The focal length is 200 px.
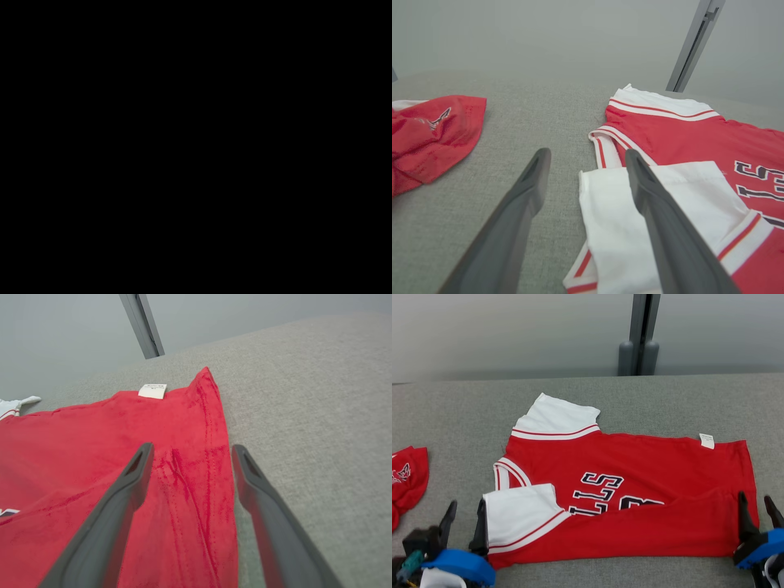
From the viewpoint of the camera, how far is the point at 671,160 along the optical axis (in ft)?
0.686

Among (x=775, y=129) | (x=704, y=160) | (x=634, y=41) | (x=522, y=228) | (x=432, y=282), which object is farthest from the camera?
(x=634, y=41)

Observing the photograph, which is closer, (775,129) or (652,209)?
(652,209)

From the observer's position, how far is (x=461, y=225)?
0.144 meters

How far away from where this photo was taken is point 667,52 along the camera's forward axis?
600mm

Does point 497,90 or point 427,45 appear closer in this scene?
point 497,90

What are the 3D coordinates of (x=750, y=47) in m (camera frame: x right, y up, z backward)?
(0.500, 0.306, -0.574)

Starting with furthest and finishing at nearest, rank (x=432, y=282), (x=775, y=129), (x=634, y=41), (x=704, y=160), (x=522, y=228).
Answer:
(x=634, y=41) → (x=775, y=129) → (x=704, y=160) → (x=432, y=282) → (x=522, y=228)

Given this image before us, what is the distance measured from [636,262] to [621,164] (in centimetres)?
8.7

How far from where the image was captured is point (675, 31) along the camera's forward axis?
22.08 inches

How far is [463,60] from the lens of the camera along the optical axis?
667 mm

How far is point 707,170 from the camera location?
17.7 centimetres

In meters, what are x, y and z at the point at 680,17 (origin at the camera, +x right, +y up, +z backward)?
(0.261, 0.365, -0.536)

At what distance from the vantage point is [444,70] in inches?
13.75

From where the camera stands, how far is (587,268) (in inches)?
5.19

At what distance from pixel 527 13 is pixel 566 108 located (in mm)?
452

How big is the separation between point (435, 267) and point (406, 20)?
0.796 m

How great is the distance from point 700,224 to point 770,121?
10.72 inches

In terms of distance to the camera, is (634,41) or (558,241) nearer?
(558,241)

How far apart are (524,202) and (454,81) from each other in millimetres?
328

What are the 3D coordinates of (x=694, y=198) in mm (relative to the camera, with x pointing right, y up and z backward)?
(87, -42, -161)

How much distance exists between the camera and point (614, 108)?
261 millimetres

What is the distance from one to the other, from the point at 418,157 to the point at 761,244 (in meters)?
0.262
